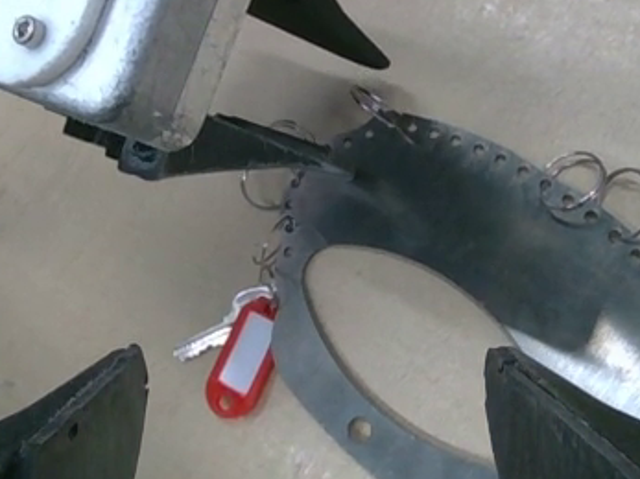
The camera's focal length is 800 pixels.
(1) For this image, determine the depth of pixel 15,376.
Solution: Roughly 38.4 cm.
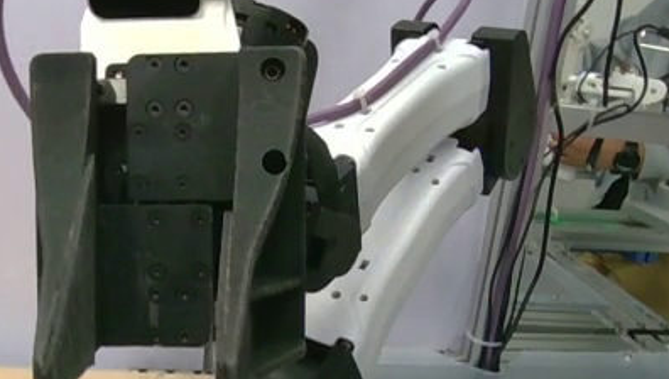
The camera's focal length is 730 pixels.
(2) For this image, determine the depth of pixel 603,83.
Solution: Roughly 79.2 cm.
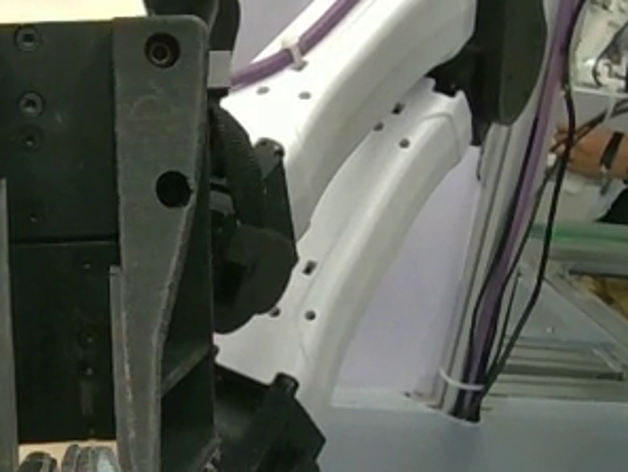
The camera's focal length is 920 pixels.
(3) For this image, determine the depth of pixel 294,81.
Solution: Roughly 41.7 cm.
